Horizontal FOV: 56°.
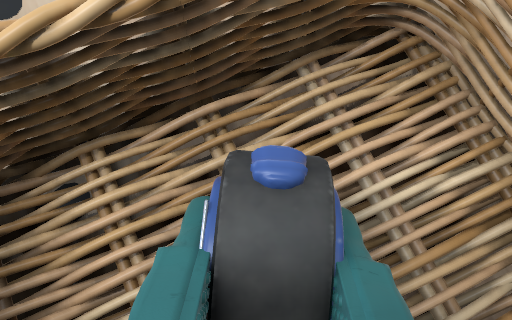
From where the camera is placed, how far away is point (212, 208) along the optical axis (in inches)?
5.27

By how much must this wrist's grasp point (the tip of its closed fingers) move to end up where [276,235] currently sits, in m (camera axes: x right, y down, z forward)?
(0.000, -0.003, -0.043)

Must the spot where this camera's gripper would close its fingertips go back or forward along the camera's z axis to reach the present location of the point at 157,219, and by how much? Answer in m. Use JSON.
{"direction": "forward", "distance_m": 0.039}

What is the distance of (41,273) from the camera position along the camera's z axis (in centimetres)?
19.9

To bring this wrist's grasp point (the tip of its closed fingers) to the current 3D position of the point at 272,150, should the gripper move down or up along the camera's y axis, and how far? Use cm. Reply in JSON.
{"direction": "up", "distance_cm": 2.5}

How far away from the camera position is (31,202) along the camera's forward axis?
0.209m

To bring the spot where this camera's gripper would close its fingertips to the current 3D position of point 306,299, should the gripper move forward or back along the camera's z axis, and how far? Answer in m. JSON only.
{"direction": "back", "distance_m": 0.045}

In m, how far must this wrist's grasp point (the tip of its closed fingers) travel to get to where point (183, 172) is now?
0.066

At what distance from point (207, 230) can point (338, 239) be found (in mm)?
35

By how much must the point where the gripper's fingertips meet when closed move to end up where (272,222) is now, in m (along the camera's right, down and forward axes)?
(-0.001, -0.006, -0.041)

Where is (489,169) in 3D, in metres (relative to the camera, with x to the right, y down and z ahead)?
(0.104, 0.004, 0.214)

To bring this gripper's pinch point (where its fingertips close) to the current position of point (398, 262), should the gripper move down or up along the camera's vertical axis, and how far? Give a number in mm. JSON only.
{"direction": "down", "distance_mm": 23}

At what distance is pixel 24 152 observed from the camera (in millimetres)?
210

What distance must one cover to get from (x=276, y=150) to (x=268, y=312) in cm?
4.4

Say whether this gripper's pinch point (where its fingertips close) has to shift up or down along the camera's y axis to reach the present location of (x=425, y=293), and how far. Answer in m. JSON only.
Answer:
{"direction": "down", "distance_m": 0.033}

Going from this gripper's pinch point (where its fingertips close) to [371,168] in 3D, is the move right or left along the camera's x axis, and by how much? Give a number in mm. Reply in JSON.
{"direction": "right", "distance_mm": 46}

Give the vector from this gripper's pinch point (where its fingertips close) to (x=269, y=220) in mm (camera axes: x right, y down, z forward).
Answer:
(-1, -6, -41)

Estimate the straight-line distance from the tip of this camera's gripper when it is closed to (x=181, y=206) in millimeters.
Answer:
58

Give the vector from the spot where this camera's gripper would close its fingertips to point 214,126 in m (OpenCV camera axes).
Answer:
(-0.024, -0.037, 0.052)

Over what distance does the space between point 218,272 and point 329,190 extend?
0.037m
